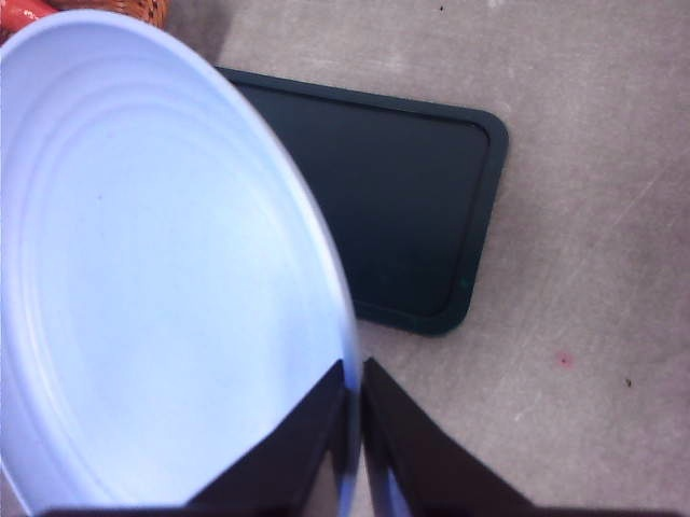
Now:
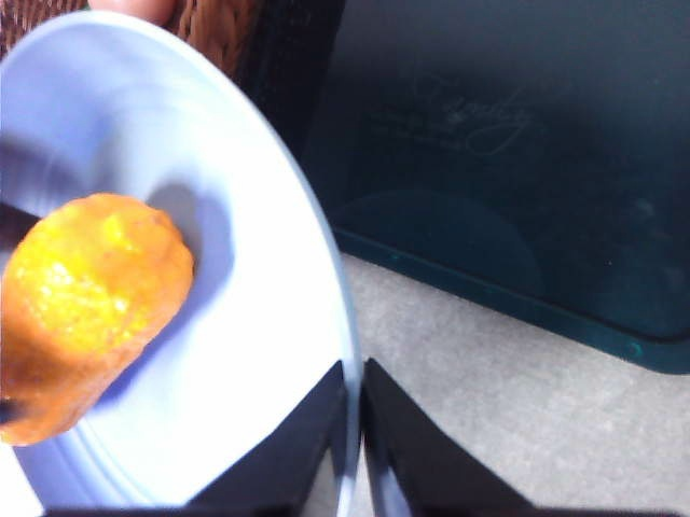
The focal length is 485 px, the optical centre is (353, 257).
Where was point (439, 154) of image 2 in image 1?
hidden
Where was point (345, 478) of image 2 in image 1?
moved
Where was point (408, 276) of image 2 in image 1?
hidden
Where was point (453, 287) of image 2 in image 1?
hidden
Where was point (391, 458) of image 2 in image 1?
on the gripper
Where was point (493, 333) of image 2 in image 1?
hidden
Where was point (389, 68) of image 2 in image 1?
hidden
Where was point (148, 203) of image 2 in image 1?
hidden
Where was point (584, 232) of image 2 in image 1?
[388, 258]
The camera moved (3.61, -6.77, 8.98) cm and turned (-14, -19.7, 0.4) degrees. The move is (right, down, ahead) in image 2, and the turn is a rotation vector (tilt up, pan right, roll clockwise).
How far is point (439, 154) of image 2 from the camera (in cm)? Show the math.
In image 1: hidden, so can't triangulate
Depth: about 24.0 cm
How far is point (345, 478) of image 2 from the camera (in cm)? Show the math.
In image 1: it moved, so can't triangulate
Depth: about 10.1 cm
